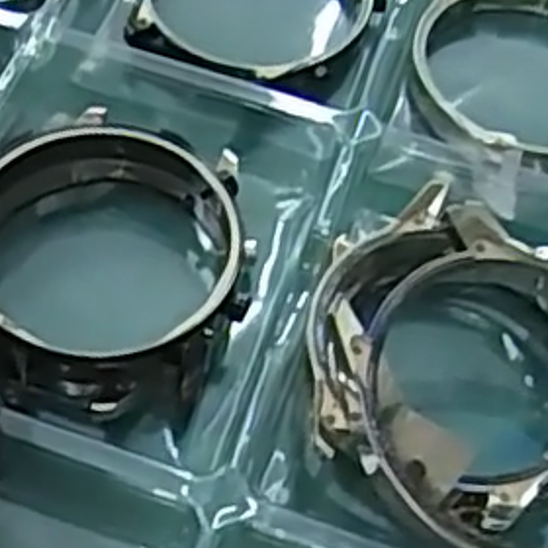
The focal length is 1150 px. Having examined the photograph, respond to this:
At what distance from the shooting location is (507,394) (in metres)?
0.210

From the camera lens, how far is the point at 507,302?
7.89 inches

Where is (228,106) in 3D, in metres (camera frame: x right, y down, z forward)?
(-0.009, -0.031, 0.213)

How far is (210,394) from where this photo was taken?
0.634 feet

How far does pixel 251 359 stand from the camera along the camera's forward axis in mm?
192

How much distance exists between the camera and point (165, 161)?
193 mm

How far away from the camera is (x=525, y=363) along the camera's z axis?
207 mm

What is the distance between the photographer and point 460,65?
23.2cm

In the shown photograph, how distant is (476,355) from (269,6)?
89mm

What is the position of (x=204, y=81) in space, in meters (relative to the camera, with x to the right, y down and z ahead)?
(-0.013, -0.036, 0.214)

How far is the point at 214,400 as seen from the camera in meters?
0.194

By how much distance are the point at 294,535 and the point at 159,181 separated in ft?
0.218

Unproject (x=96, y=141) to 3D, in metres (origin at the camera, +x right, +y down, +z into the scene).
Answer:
(-0.030, -0.022, 0.194)

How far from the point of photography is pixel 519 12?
23.6 centimetres
